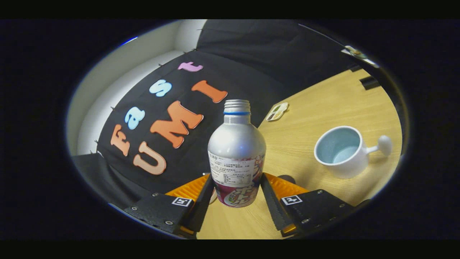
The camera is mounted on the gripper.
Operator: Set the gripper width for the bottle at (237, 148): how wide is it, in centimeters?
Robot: 5.6 cm
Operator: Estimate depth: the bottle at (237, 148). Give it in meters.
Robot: 0.100 m
